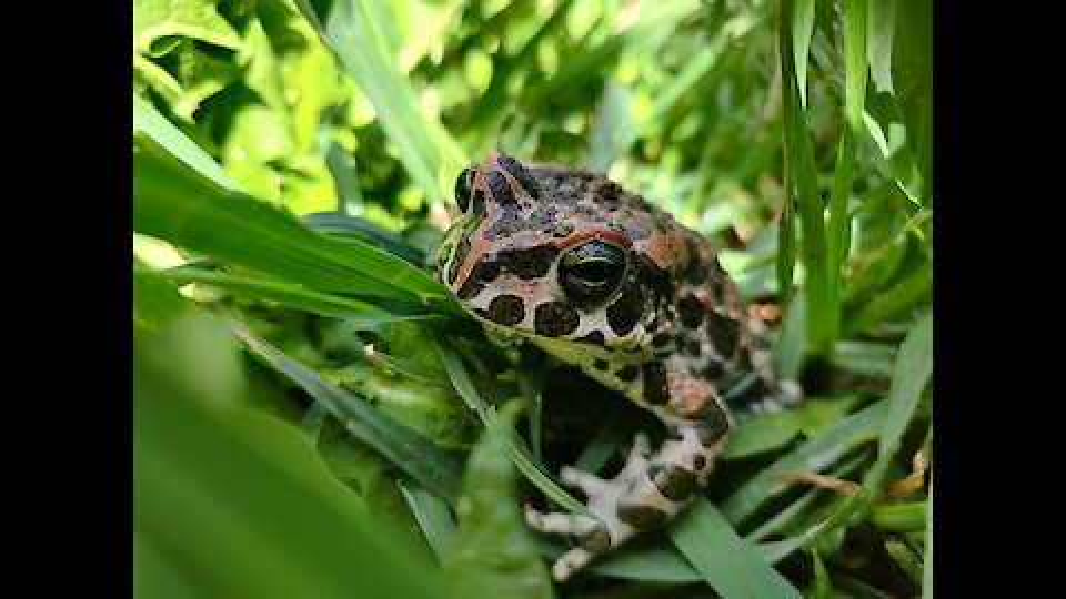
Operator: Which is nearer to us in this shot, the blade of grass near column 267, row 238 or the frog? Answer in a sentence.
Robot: Pretty sure it's the blade of grass.
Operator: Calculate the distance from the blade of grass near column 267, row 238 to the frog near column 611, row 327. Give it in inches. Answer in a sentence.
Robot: My estimate is 2.0 inches.
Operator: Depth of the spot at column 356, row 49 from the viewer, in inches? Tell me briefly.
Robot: 8.6 inches or so.
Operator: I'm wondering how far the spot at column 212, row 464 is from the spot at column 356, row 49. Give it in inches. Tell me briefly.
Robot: Best guess: 3.8 inches.
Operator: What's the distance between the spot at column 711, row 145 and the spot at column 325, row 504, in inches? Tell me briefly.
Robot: Around 5.4 inches, point to point.
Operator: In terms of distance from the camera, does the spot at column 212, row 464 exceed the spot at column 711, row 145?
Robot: no
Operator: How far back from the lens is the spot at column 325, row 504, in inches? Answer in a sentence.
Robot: It's roughly 5.3 inches from the lens.
